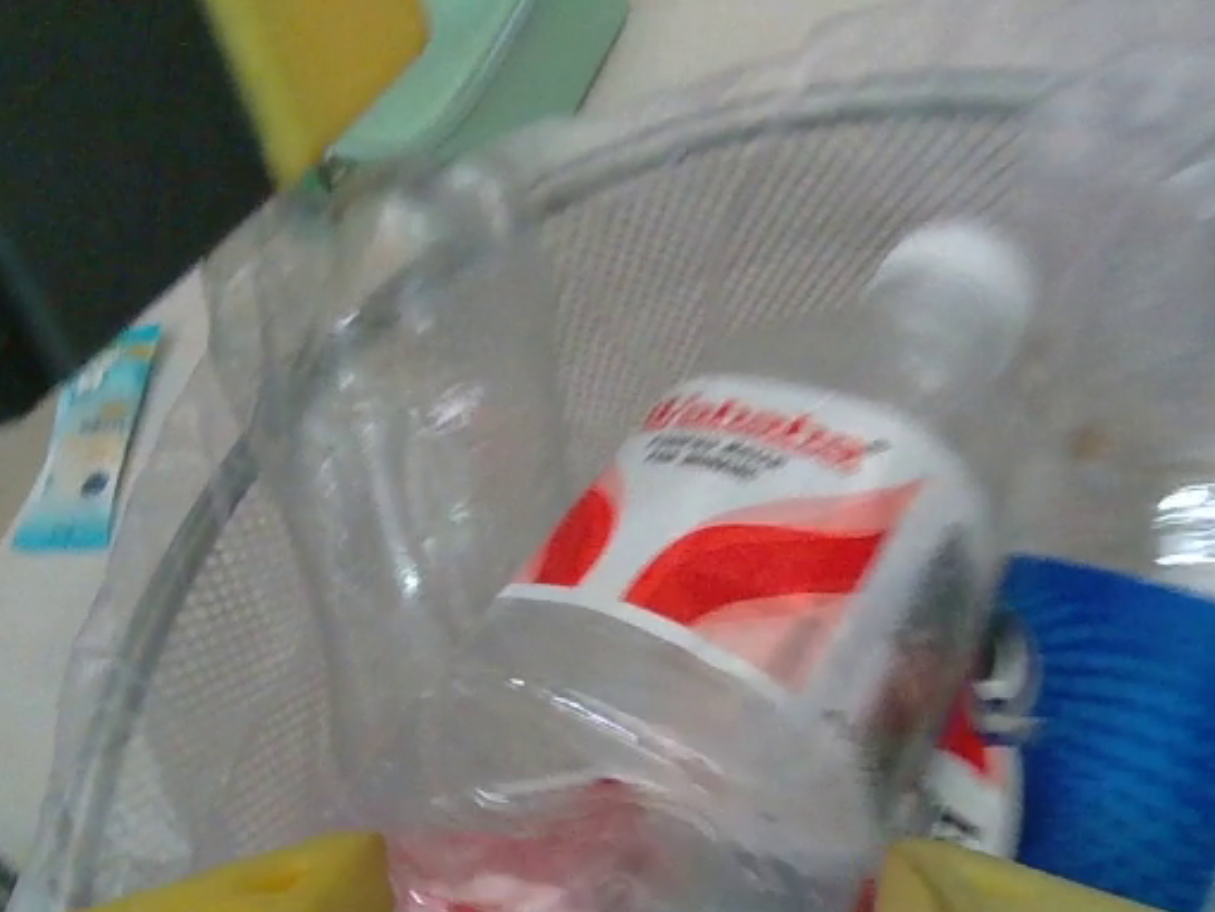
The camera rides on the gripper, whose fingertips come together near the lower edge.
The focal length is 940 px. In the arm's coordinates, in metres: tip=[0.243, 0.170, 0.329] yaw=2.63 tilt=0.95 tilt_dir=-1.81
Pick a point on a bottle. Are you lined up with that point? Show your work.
Bottle: at (670, 746)
Going straight down, the gripper lands at: (718, 902)
Error right in the picture: about -0.002 m
Error up in the picture: about 0.018 m
Picture right, in the arm's axes = (cos(yaw), sin(yaw)) = (cos(2.63), sin(2.63)) = (-0.872, 0.490)
Picture up, in the arm's axes = (-sin(yaw), cos(yaw)) = (-0.490, -0.872)
Move = error right * picture right + error up * picture up = -0.002 * (-0.872, 0.490) + 0.018 * (-0.490, -0.872) = (-0.007, -0.017) m
Goal = tip + move = (0.243, 0.170) + (-0.007, -0.017) = (0.236, 0.153) m
Distance to move = sqrt((-0.007)^2 + (-0.017)^2) = 0.018 m
Lined up (within 0.02 m)? 0.018 < 0.02, so yes
